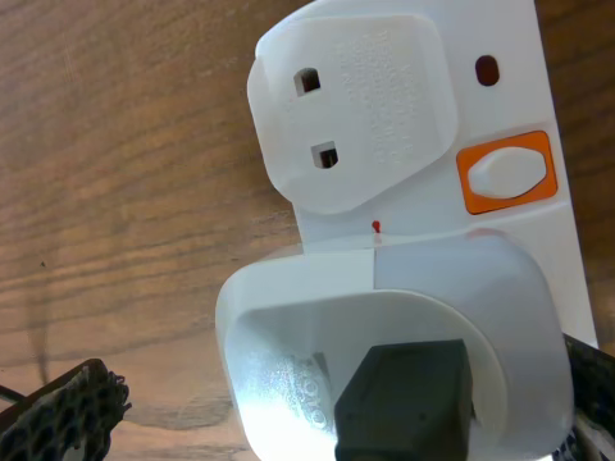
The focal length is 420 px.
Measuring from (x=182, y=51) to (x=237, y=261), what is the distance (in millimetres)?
74

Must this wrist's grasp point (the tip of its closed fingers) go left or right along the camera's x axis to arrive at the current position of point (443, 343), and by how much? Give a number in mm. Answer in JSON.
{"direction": "right", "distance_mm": 23}

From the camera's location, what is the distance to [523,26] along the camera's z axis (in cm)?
9.0

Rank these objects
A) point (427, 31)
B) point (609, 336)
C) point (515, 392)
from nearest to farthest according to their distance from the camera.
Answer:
1. point (515, 392)
2. point (427, 31)
3. point (609, 336)

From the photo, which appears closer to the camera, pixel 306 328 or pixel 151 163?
pixel 306 328

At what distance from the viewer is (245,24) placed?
131 millimetres

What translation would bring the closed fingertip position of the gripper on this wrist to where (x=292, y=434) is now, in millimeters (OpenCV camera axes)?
(-3, 8, -9)

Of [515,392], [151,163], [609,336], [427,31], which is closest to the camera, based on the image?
[515,392]

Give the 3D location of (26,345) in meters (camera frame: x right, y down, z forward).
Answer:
(-0.131, 0.053, 0.192)

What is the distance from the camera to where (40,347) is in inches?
7.45

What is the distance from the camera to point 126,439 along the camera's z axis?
18.2 centimetres

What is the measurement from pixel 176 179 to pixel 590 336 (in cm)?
13.3

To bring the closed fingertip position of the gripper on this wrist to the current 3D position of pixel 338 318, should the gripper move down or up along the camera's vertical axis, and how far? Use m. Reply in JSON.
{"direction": "up", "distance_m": 0.018}

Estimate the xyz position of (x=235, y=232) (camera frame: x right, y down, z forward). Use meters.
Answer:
(-0.025, 0.001, 0.146)

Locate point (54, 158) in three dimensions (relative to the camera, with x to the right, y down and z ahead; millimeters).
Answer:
(-102, -29, 166)

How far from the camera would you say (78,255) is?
6.74 inches

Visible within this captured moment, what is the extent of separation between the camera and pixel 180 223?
0.500 ft

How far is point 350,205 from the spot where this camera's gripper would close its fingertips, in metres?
0.043

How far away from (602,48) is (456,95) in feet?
0.149

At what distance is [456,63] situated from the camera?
91 millimetres

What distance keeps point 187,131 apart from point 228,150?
0.67 inches

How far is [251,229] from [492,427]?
95 millimetres

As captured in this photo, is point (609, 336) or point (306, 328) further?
point (609, 336)

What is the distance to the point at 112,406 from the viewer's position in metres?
0.099

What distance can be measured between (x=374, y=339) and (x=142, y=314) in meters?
0.122

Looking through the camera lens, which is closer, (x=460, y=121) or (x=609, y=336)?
(x=460, y=121)

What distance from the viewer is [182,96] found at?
0.468 feet
